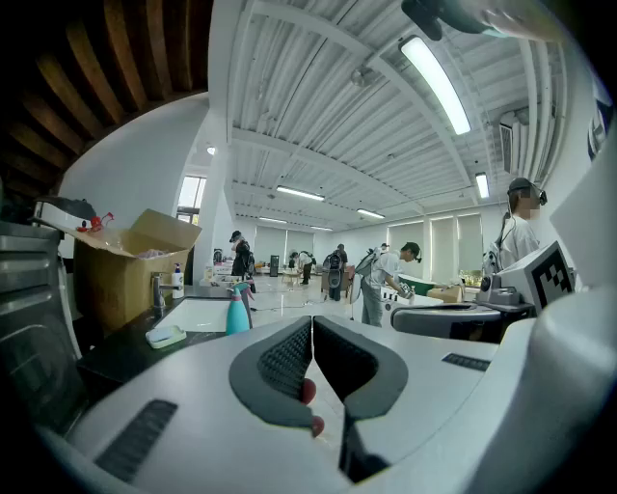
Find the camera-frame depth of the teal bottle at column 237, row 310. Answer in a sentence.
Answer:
The camera sees the teal bottle at column 237, row 310 at a depth of 42 cm.
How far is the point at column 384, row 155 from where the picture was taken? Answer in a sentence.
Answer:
The distance between the lens and the point at column 384, row 155 is 208 cm.
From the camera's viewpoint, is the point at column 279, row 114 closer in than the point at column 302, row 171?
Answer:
yes
